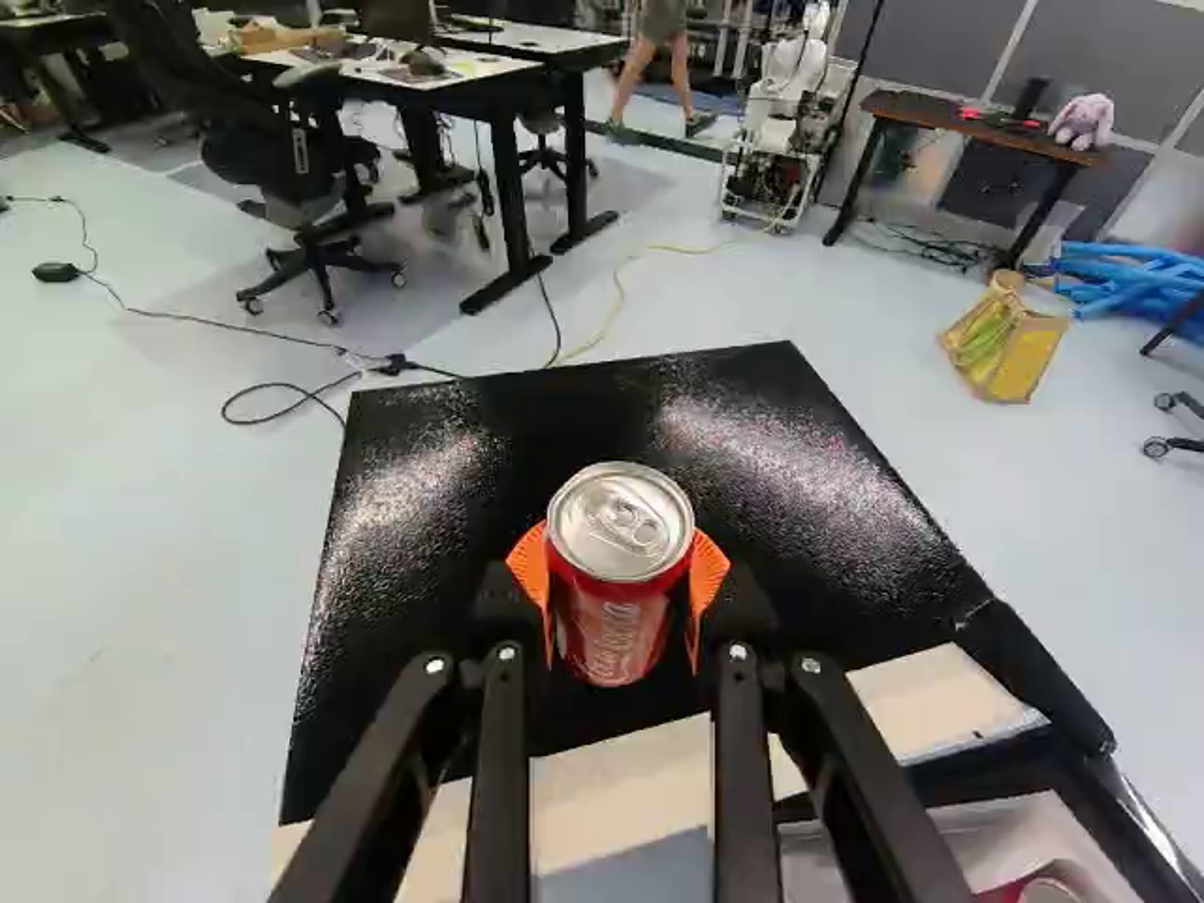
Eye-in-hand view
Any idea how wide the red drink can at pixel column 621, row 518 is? 0.05 meters
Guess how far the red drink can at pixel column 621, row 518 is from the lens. 0.17 meters
